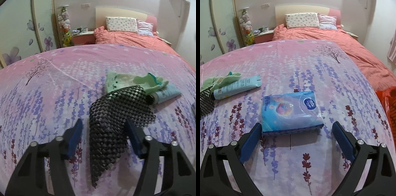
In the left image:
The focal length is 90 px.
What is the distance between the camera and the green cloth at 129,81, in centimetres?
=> 17.3cm
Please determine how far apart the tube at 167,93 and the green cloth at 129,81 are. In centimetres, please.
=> 7.8cm
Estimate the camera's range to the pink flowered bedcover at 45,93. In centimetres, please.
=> 16.8cm
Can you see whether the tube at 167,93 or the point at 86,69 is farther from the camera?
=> the point at 86,69
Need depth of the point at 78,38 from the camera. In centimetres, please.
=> 154.4cm
